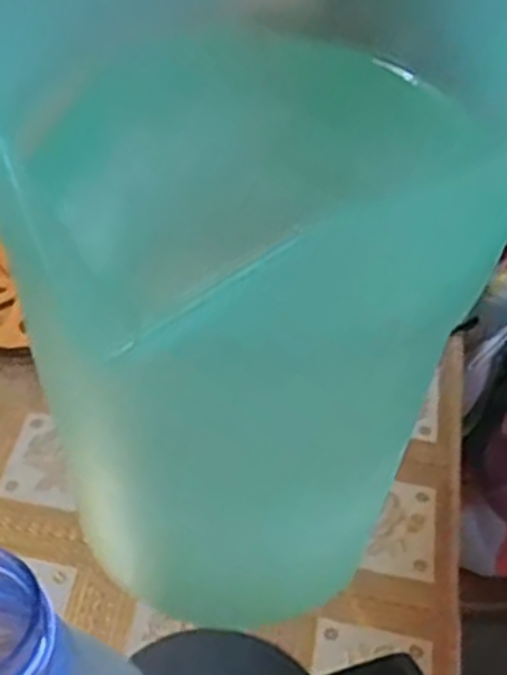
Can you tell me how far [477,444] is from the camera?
37.71 inches

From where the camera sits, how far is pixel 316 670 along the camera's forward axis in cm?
57.6

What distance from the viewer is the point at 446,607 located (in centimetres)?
60.5

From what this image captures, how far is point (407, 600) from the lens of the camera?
0.601 m

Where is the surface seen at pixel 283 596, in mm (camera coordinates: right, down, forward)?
(8, 73, 244)

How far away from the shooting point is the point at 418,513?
64.7cm

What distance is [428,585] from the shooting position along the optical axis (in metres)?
0.612

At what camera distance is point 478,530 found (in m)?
0.959

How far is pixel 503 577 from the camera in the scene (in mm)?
998

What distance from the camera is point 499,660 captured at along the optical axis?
1.281 meters
